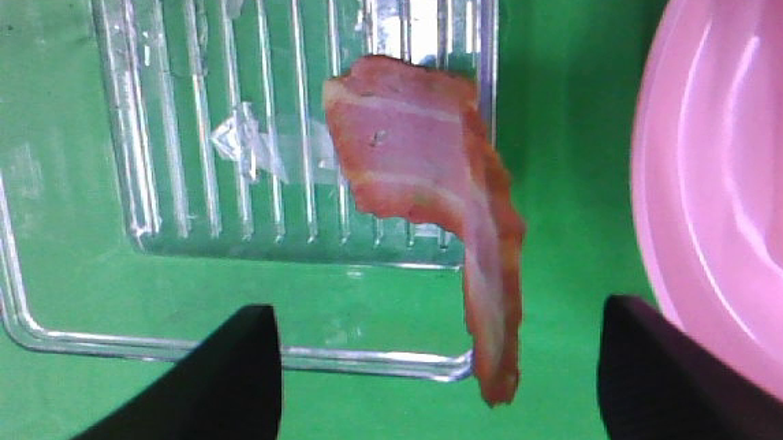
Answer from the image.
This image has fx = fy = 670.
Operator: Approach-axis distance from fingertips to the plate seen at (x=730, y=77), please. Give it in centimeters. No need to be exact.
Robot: 8
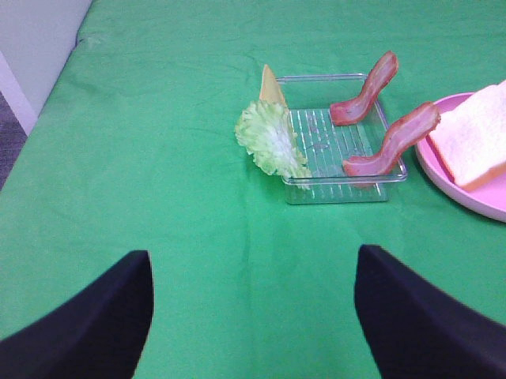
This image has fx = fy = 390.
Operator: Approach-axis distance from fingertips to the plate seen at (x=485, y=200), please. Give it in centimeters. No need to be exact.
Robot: 30
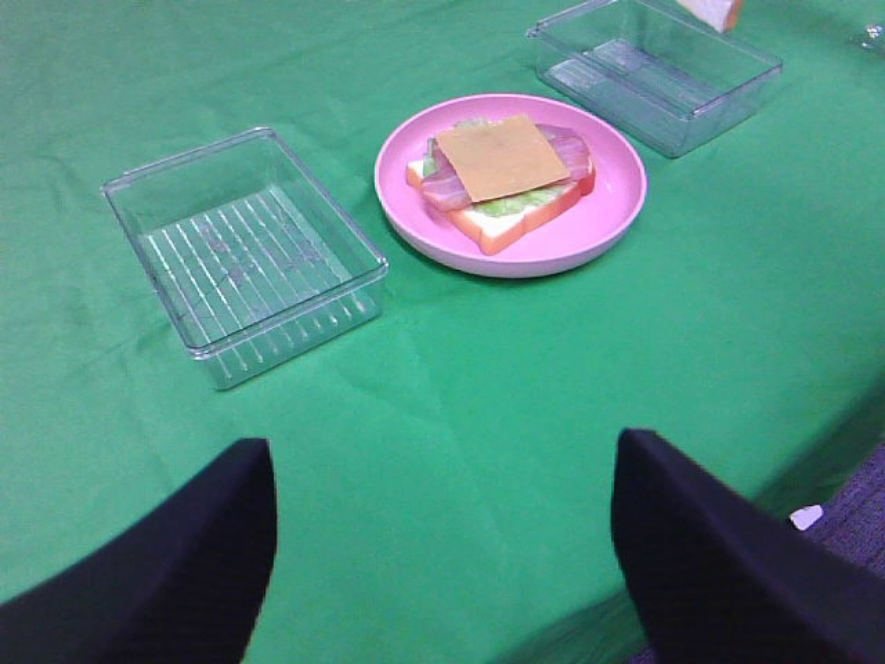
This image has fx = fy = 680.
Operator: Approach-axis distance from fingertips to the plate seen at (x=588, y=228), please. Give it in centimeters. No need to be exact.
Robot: 41
